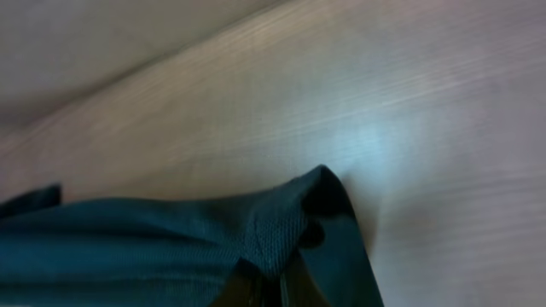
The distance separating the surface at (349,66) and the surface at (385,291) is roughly 23 cm.
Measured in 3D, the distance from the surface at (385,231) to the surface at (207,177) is 22 cm.
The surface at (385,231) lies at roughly 27 cm from the camera.
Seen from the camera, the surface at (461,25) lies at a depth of 27 cm.
